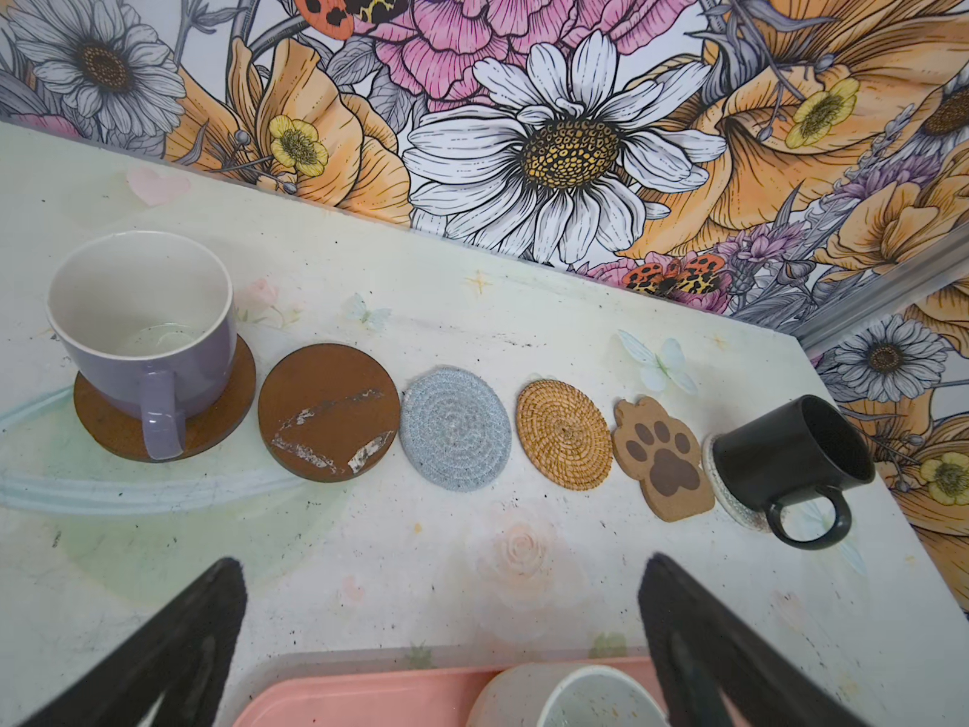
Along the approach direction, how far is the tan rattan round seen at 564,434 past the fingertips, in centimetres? Approx. 25.7 centimetres
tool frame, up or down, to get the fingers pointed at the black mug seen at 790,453 Down
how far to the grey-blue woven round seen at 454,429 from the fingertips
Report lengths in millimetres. Approx. 261 millimetres
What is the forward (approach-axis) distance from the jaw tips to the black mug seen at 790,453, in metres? Approx. 0.232 metres
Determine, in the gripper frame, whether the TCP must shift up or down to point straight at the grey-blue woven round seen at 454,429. Down
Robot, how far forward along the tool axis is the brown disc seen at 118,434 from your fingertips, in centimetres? Approx. 15.4 centimetres
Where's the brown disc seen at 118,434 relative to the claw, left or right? Left
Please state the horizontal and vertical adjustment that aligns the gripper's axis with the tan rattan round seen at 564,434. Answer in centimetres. 12.0 centimetres to the right, 15.8 centimetres down
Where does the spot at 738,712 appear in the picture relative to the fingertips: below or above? Below
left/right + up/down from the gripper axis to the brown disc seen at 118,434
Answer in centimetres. 20.8 centimetres to the left, 7.6 centimetres down
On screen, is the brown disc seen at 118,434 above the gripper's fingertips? Yes
